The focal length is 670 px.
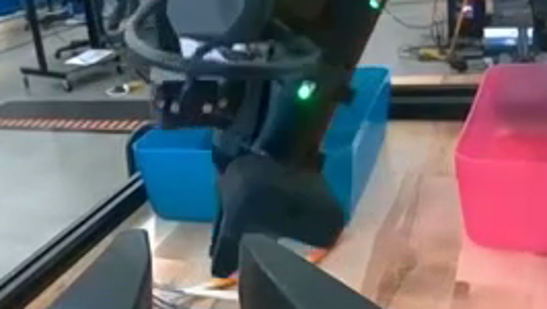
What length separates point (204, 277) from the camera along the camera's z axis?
484mm

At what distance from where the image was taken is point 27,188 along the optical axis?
2991mm

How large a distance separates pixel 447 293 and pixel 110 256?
1.268ft

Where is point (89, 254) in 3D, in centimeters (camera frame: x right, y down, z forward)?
(-15.0, 8.2, 52.8)

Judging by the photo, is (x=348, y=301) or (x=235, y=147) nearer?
(x=348, y=301)

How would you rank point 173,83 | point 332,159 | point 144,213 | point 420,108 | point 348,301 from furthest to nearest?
1. point 420,108
2. point 144,213
3. point 332,159
4. point 173,83
5. point 348,301

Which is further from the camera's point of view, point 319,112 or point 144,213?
point 144,213

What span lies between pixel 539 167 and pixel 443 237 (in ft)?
0.30

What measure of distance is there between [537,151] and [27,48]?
5.35 metres

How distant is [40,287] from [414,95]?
0.49 metres

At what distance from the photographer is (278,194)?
1.126 ft

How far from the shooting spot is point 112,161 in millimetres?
3210

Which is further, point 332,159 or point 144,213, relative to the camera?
point 144,213

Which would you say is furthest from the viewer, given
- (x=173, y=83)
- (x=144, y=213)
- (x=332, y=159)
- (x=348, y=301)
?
(x=144, y=213)

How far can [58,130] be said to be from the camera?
376.7cm

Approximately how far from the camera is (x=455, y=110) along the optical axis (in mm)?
769

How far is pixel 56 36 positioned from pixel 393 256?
5266 mm

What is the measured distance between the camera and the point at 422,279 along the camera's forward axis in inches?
18.38

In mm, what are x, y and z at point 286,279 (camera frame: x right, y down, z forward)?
(1, 16, 88)

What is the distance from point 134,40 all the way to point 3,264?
2224 millimetres

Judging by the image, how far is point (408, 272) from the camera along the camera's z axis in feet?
1.56

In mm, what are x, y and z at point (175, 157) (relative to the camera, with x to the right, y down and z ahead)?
(-82, 3, 547)

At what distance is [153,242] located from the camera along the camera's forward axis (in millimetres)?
541
